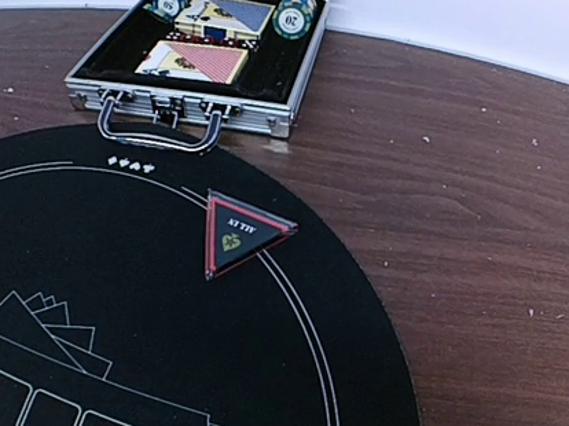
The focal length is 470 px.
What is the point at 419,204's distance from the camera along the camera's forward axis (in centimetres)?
33.6

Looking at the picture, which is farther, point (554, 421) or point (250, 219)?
point (250, 219)

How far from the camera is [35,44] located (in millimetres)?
470

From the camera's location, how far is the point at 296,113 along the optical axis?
38.1cm

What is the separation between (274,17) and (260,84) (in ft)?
0.36

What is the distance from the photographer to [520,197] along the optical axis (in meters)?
0.34

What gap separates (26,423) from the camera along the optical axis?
0.731ft

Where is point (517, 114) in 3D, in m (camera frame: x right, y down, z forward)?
(0.228, -0.099, 0.414)

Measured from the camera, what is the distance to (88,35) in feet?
1.58

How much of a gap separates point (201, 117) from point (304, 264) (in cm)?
15.6

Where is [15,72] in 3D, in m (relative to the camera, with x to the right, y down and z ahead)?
(-0.296, -0.152, 0.437)

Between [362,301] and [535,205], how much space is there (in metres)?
0.18

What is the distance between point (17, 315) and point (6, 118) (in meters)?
0.22

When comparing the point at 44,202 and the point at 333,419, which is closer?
the point at 333,419

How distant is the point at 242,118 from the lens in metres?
0.37

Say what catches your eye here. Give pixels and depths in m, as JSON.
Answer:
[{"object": "open silver case", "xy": [183, 114], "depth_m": 0.372}, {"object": "triangular all-in marker", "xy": [242, 232], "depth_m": 0.306}]

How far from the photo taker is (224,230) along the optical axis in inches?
12.07

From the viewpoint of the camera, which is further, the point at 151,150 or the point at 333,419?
the point at 151,150
